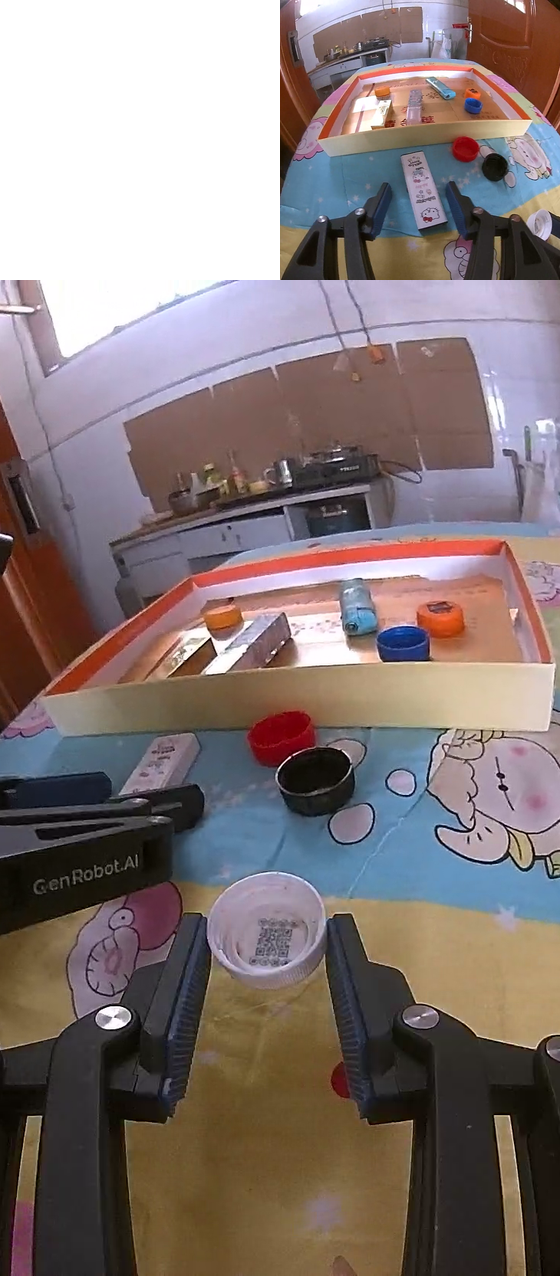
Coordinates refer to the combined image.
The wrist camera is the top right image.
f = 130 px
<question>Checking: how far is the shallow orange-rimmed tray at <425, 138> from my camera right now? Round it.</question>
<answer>About 15 centimeters.</answer>
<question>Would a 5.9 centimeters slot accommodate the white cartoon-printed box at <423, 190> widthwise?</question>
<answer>Yes.</answer>
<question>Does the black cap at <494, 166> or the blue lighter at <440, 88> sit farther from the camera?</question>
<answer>The blue lighter.</answer>
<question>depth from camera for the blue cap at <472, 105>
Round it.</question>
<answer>About 20 centimeters.</answer>
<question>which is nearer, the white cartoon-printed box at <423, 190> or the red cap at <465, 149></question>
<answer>The white cartoon-printed box.</answer>
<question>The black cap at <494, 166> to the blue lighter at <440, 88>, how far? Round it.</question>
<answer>About 17 centimeters.</answer>
